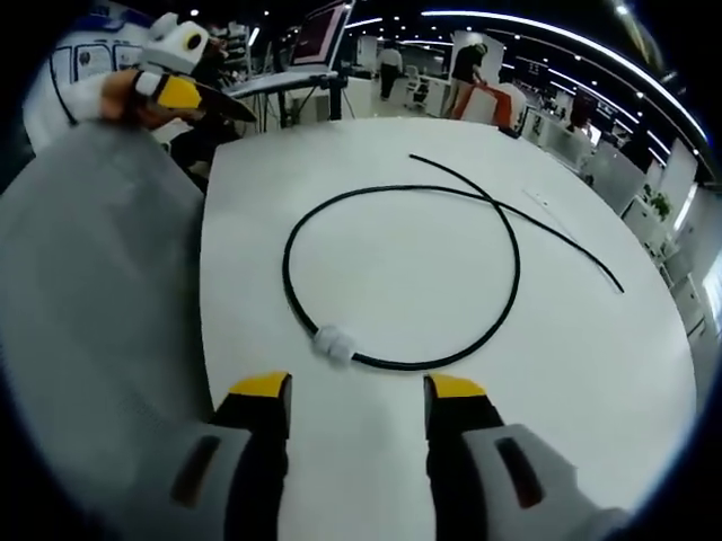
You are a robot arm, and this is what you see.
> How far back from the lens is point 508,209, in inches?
12.8 in
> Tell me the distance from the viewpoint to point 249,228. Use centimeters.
26.9 cm
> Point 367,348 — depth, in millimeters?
182 mm
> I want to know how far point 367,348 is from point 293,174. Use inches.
11.9 in
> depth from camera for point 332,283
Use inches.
8.7 in
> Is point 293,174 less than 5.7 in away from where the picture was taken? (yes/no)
no
